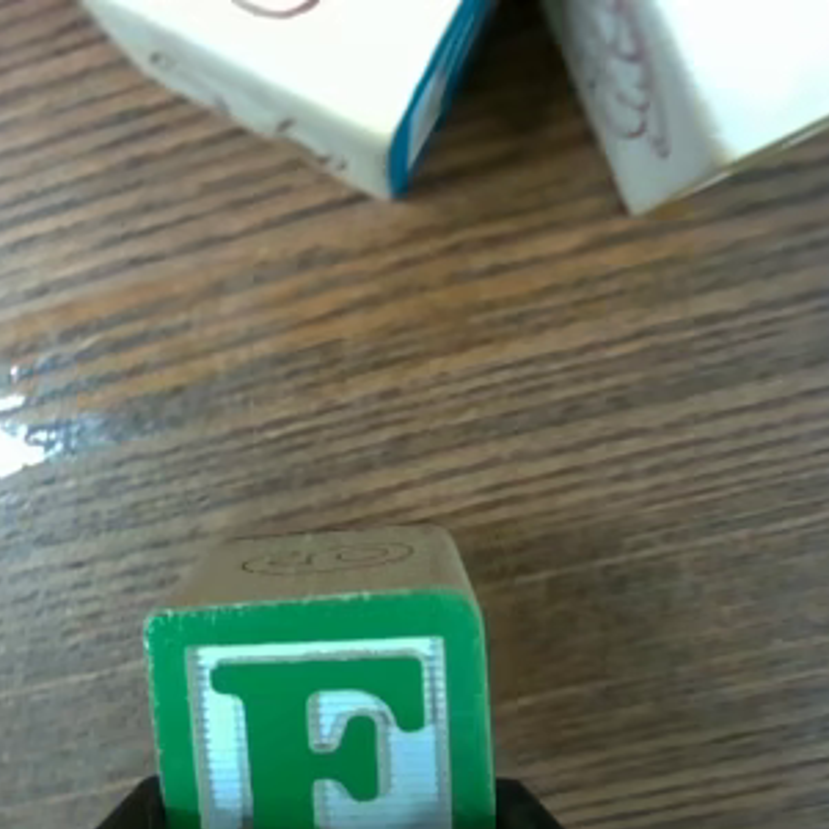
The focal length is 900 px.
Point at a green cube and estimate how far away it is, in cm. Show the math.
Position in the image: (315, 637)
Opposite edges: (157, 737), (486, 709)
Apparent size = √((486 - 157)² + (737 - 709)²) = 330 px
Real size ≈ 2.9 cm
Distance = focal length · real size / apparent size = 900 · 2.9 / 330 = 7.9 cm
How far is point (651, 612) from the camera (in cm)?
10.5
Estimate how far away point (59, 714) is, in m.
0.11
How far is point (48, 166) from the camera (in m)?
0.10
